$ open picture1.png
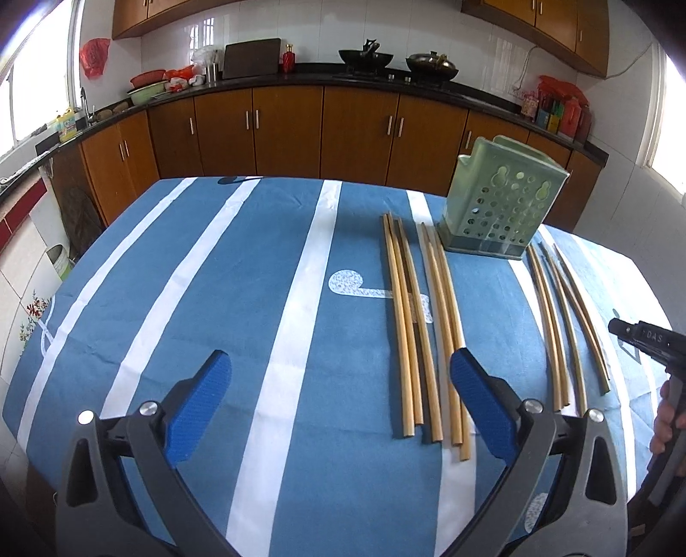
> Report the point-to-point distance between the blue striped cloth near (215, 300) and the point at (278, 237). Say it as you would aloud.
eleven centimetres
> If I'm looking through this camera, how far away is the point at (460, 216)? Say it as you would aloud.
twenty-seven centimetres
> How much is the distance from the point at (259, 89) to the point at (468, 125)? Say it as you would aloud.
one hundred thirteen centimetres
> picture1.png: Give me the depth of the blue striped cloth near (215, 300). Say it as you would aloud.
twenty-three centimetres
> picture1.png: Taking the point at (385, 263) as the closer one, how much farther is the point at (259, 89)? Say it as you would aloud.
seventy-nine centimetres
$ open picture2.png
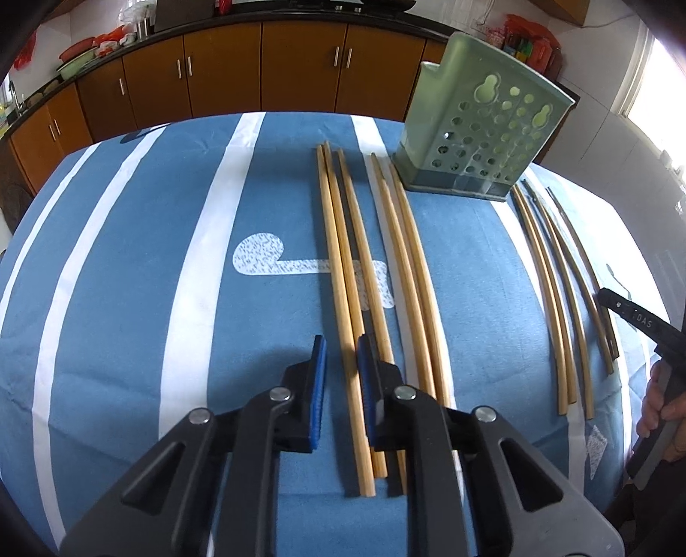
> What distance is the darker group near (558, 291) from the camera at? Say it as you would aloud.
eighteen centimetres
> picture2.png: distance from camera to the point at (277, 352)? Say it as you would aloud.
thirteen centimetres
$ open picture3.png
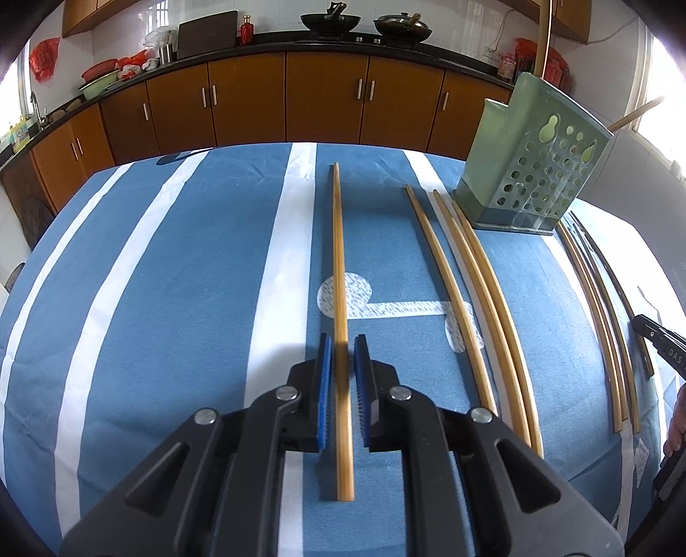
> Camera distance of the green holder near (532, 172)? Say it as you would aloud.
sixteen centimetres
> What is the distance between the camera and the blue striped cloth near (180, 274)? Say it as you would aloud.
fifteen centimetres
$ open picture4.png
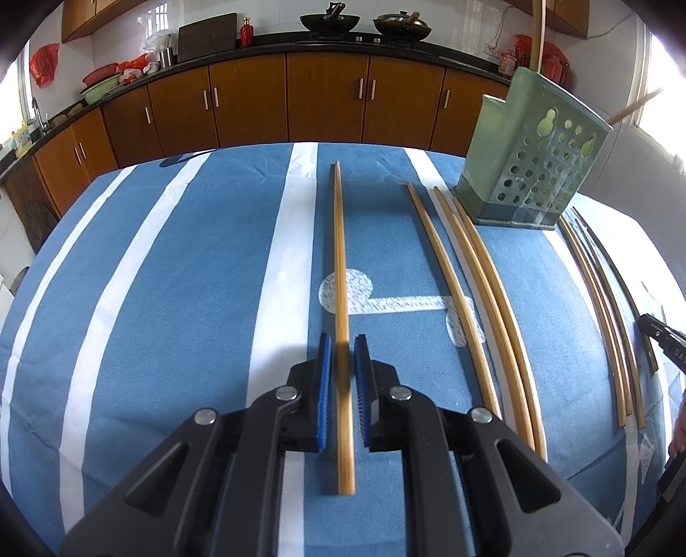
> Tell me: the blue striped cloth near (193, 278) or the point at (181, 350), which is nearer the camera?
the point at (181, 350)
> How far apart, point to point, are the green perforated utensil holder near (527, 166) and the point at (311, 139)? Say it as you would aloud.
one hundred twenty-eight centimetres
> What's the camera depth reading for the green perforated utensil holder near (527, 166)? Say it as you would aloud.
sixteen centimetres
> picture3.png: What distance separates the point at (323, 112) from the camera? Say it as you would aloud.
one hundred eleven centimetres
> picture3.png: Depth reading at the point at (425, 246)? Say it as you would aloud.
nineteen centimetres
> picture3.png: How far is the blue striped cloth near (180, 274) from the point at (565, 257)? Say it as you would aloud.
thirty-five centimetres
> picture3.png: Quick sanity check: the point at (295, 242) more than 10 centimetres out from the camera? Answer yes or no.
yes
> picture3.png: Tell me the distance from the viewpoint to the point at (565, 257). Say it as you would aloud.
twenty-one centimetres
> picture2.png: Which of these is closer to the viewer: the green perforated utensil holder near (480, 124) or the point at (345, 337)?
the point at (345, 337)
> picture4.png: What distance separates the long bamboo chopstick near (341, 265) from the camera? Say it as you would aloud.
sixteen centimetres
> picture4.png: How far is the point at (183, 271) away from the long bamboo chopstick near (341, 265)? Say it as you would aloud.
eleven centimetres
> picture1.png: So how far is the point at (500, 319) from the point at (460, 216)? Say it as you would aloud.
twelve centimetres
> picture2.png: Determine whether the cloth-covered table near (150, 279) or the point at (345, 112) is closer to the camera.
the cloth-covered table near (150, 279)
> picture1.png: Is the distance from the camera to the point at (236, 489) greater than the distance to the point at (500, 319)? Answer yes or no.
no
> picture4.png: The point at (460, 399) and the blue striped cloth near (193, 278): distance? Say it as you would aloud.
eighteen centimetres
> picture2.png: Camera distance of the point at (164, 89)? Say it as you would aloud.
eighty-five centimetres
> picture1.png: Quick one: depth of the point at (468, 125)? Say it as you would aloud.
one hundred thirteen centimetres
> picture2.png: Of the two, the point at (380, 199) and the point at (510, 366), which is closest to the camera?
the point at (510, 366)
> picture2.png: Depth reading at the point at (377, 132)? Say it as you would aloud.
twenty-seven centimetres
